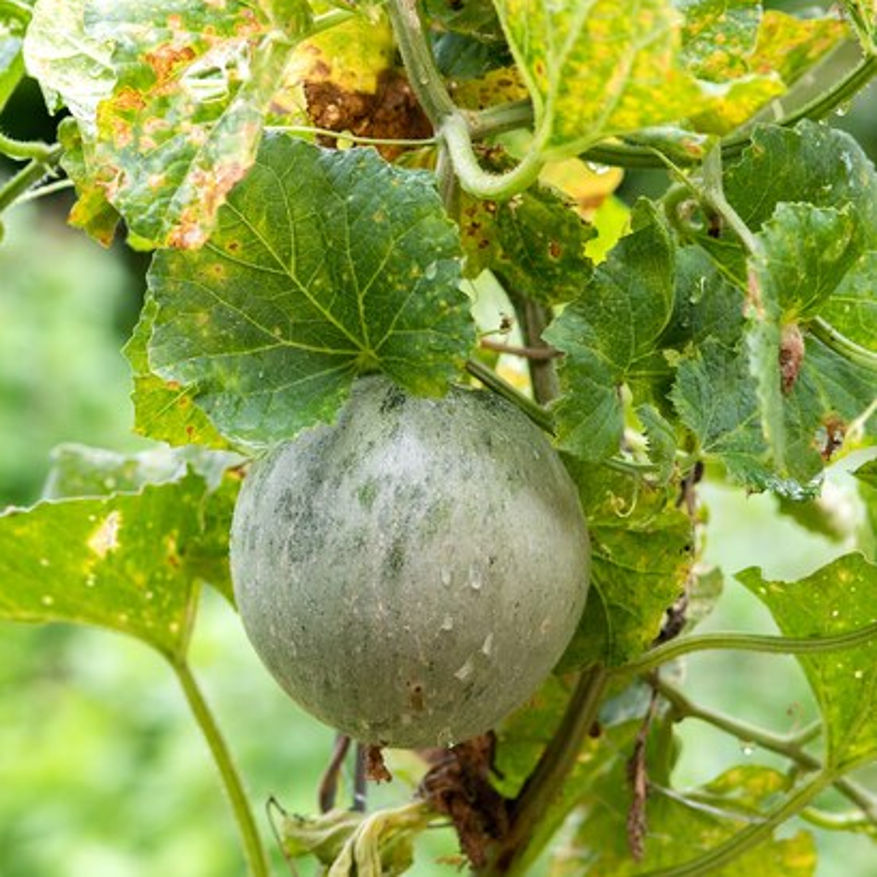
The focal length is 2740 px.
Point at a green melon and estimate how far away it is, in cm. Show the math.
Location: (410, 562)
Edges: (303, 704), (526, 421)
Size in the image = √((526 - 303)² + (704 - 421)²) = 360 px
Real size ≈ 12.1 cm
Distance = focal length · real size / size in the image = 2740 · 12.1 / 360 = 92.1 cm
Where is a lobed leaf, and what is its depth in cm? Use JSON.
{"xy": [50, 556], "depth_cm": 113.9}
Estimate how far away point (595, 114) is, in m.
0.849
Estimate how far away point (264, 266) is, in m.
0.924
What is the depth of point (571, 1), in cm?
83.6
